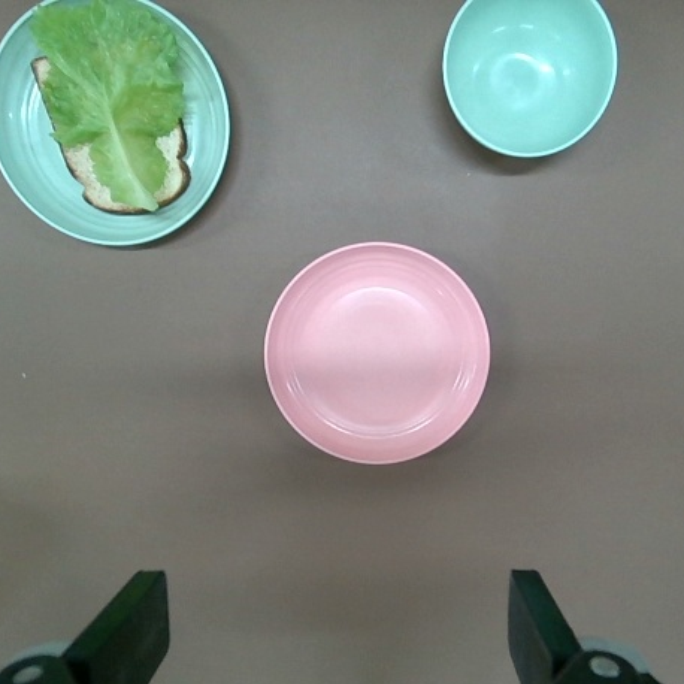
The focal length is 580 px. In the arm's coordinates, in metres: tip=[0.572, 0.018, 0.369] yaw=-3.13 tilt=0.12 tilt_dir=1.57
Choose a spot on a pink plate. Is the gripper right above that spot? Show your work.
Pink plate: at (377, 335)
Spot straight below the gripper: (365, 349)
Gap right in the image ≈ 0.011 m
Gap up in the image ≈ 0.012 m
Image right, in the arm's axes = (cos(yaw), sin(yaw)) = (cos(-3.13), sin(-3.13)) = (-1.000, -0.012)
Image up, in the arm's axes = (-sin(yaw), cos(yaw)) = (0.012, -1.000)
Move = gap right × image right + gap up × image up = 0.011 × (-1.000, -0.012) + 0.012 × (0.012, -1.000) = (-0.011, -0.012) m
New position = tip + move = (0.572, 0.018) + (-0.011, -0.012) = (0.561, 0.006) m
Length of the move = √((-0.011)² + (-0.012)²) = 0.016 m
Lined up (within 0.02 m)? 0.016 < 0.02, so yes
